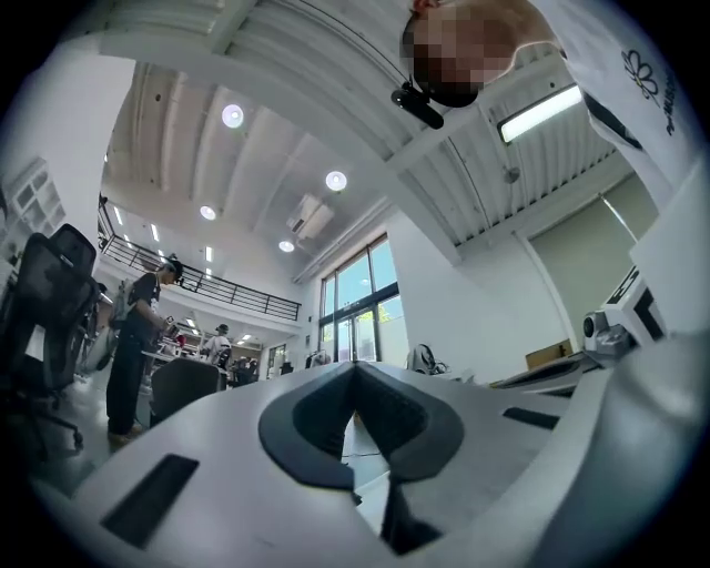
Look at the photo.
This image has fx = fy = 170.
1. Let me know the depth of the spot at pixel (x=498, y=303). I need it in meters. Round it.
1.9 m
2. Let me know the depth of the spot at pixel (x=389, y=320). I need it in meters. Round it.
3.7 m
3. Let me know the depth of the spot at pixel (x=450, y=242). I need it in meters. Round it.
2.3 m
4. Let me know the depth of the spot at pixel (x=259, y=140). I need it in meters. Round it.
3.4 m
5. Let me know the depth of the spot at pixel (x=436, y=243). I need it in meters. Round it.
2.1 m
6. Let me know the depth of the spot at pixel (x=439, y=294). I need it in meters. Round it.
2.6 m
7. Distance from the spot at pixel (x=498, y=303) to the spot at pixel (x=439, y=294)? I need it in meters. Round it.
0.9 m
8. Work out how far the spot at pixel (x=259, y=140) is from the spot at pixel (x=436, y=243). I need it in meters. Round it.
5.2 m
